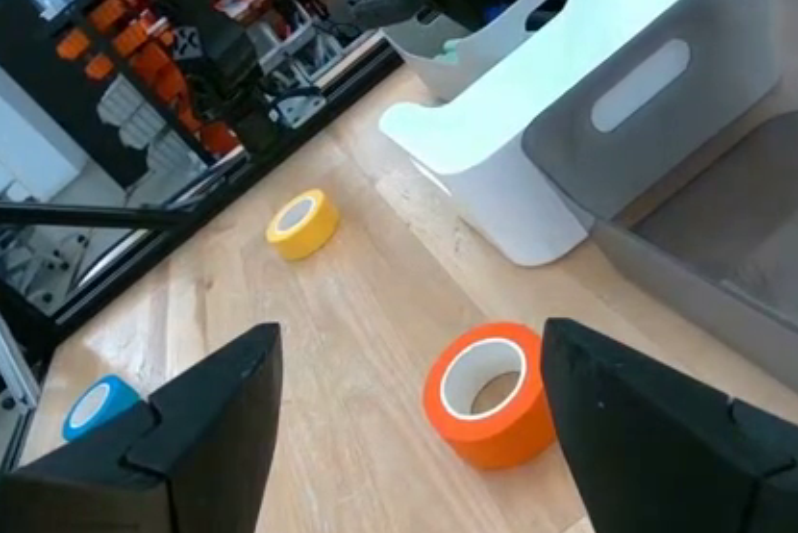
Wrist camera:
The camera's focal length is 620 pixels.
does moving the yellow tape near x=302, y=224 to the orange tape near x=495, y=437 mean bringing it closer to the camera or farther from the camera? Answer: closer
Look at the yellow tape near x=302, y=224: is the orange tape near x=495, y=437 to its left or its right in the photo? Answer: right
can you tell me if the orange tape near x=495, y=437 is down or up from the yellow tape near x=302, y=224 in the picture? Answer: down
